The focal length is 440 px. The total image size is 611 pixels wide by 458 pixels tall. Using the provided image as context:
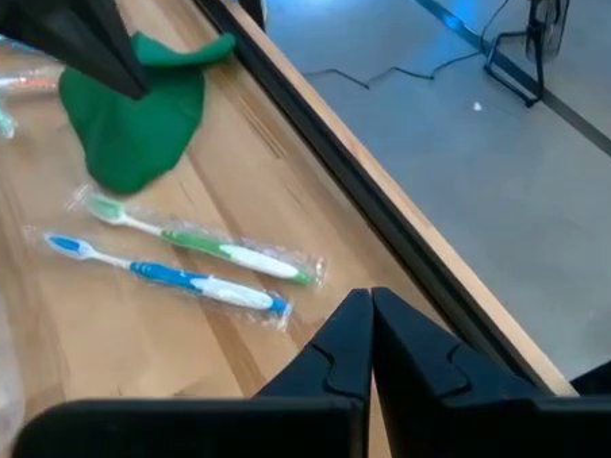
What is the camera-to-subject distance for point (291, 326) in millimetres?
303

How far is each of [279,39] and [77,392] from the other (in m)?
1.91

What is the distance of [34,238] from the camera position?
0.35 metres

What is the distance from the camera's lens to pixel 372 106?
1.69 meters

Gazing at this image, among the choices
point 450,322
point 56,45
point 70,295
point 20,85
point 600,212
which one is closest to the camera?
point 56,45

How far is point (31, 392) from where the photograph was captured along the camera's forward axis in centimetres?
28.5

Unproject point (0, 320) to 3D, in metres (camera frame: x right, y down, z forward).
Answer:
(-0.208, 0.063, 0.310)

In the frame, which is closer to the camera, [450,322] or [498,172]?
[450,322]

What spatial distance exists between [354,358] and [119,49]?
9.06 inches

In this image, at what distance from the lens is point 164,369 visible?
0.29 meters

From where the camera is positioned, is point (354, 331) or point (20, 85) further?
point (20, 85)

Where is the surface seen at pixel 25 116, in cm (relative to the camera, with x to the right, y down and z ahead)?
(-26.1, -10.5, 42.1)

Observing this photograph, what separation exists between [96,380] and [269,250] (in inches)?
5.60

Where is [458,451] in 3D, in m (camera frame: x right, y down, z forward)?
(0.018, 0.026, 0.050)

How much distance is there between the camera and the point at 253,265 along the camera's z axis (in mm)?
322

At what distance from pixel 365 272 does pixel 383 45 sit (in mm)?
1815

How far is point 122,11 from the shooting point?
0.52 meters

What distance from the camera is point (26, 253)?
341mm

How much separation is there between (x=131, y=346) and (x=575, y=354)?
1.23 m

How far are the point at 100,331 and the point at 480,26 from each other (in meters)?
2.18

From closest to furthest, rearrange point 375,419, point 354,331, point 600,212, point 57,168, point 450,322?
point 354,331 → point 375,419 → point 450,322 → point 57,168 → point 600,212

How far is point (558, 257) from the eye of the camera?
1305 mm

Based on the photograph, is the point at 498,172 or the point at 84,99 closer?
the point at 84,99
